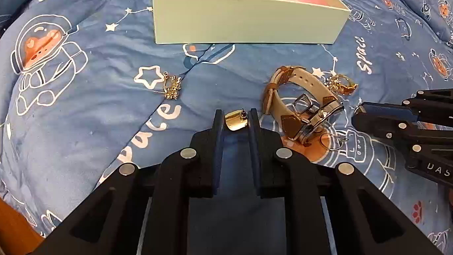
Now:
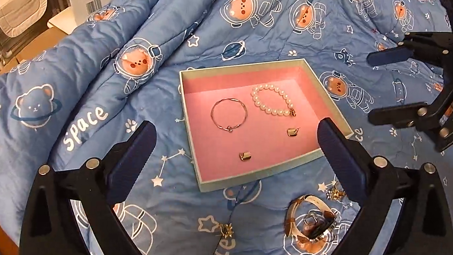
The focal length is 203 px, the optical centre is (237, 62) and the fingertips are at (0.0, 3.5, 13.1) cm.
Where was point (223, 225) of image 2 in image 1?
[171, 80]
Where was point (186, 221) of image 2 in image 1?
[123, 67]
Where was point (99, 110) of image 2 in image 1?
out of view
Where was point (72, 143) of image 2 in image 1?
out of view
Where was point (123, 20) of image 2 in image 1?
out of view
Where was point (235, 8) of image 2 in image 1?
out of view
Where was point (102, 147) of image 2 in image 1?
out of view
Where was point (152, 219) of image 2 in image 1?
[84, 57]
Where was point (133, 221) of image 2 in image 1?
[63, 60]
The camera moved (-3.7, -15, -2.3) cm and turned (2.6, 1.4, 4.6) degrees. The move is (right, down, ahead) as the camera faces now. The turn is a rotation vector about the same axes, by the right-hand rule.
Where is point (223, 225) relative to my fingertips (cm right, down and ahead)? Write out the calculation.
Match in image 1: (171, 80)
Lens distortion: too large to triangulate
Depth ≈ 16.4 cm
Right of the camera ≈ -1.5 cm
Down from the camera ≈ 17.3 cm
Offset = (right, down, depth) − fingertips = (-1.5, 17.3, 16.4) − (0.0, 3.5, 13.1) = (-1.5, 13.8, 3.3) cm
Between the fingers? no
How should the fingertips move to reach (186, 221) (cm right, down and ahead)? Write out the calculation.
Match in image 1: (123, 67)
Lens distortion: too large to triangulate
Depth ≈ 15.9 cm
Right of the camera ≈ -5.3 cm
Down from the camera ≈ 16.7 cm
Offset = (right, down, depth) − fingertips = (-5.3, 16.7, 15.9) − (0.0, 3.5, 13.1) = (-5.3, 13.2, 2.8) cm
Between the fingers? no
